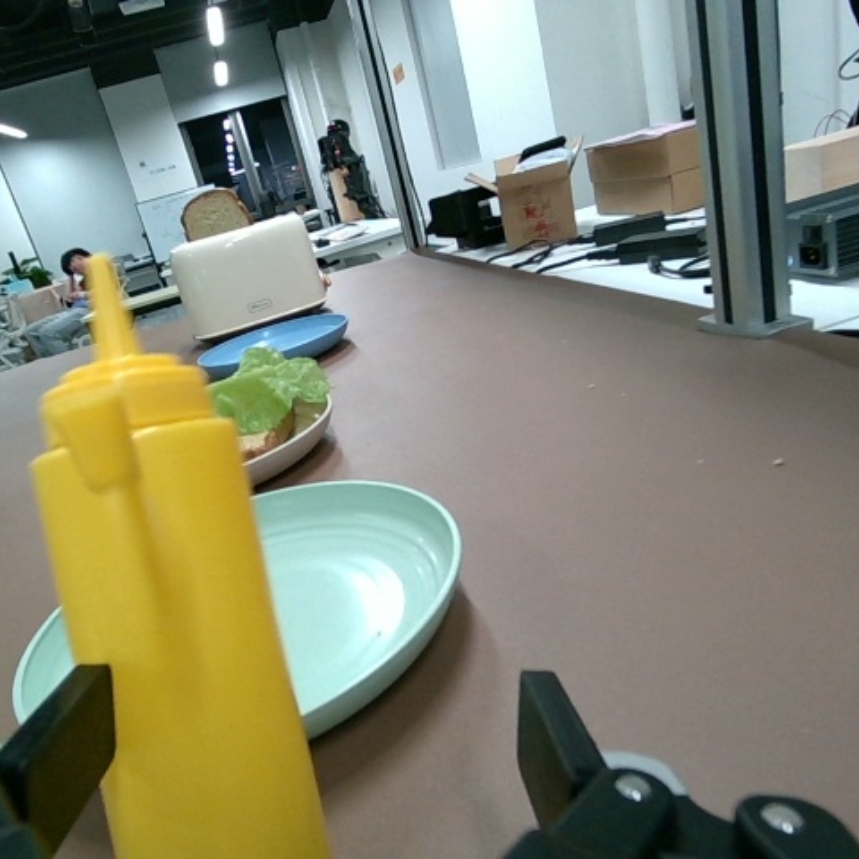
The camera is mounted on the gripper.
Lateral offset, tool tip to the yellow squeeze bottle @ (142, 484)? Left by 3.7 cm.
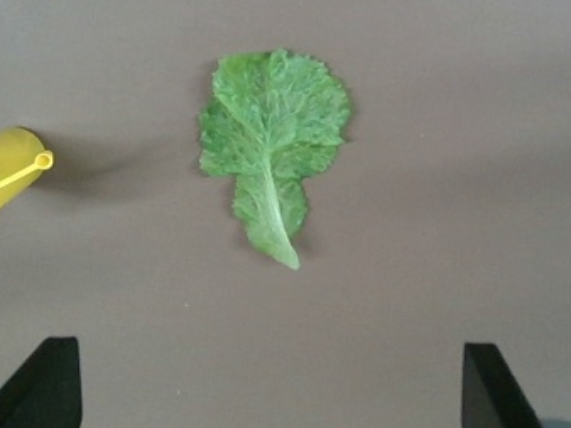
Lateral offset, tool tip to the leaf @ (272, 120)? Left by 2.3 cm.
